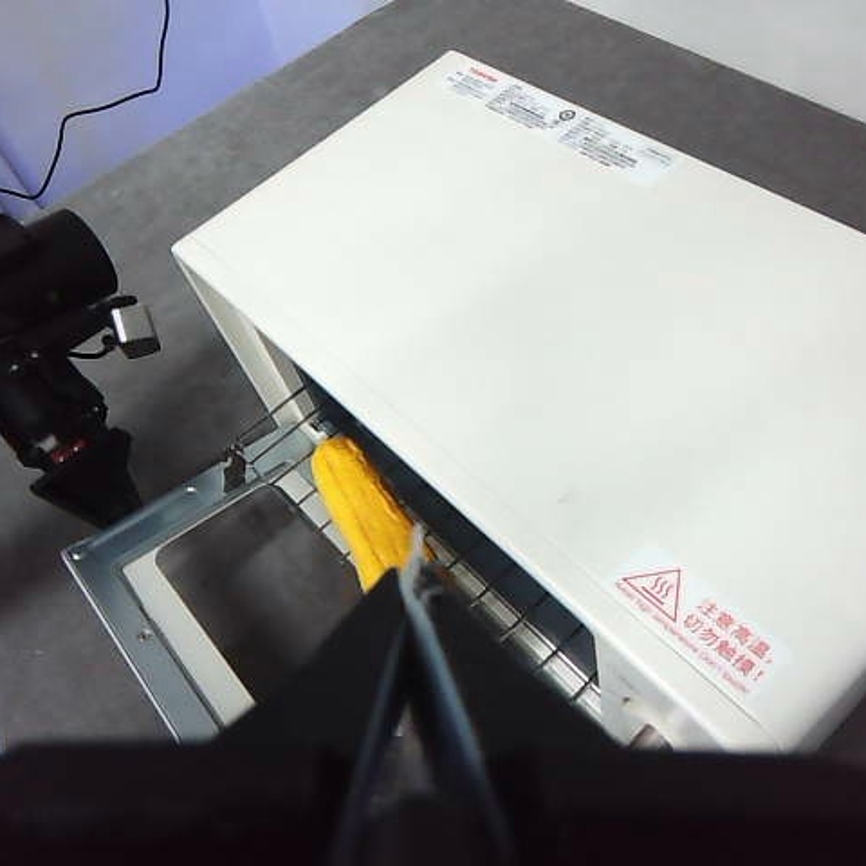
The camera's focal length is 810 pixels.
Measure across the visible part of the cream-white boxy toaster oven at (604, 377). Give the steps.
True span ≈ 24.3 cm
Endpoints: (441, 556), (773, 195)
Apparent span = sqrt((773 - 441)^2 + (556 - 195)^2) = 490 px
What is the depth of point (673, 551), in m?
0.27
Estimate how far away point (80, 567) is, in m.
0.55
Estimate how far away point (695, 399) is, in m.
0.30
